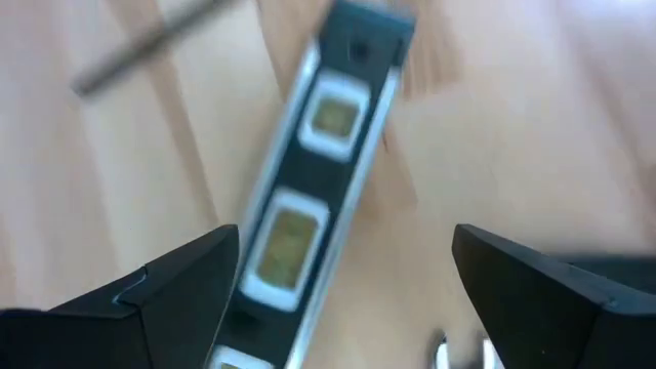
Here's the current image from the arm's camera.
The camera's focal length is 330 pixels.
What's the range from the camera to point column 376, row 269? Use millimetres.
146 millimetres

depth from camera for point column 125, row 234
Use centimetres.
15 centimetres

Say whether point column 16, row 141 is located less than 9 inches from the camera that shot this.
yes

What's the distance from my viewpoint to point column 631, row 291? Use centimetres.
6 centimetres

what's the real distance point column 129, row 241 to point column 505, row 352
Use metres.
0.15 metres

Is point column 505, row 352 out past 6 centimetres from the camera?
yes

